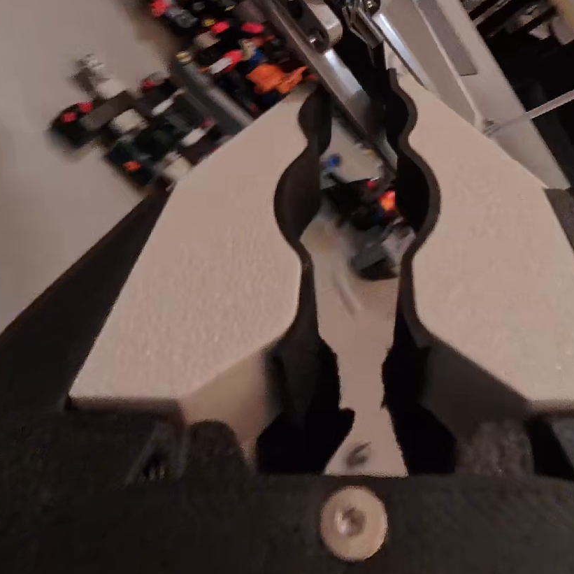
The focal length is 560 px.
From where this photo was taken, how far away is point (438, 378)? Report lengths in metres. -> 0.075 metres
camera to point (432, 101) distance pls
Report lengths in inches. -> 4.3 inches
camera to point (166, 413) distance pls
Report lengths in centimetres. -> 7.1 centimetres
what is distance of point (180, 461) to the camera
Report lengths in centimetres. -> 7.0 centimetres
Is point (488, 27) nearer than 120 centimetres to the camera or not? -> no
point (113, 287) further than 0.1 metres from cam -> no
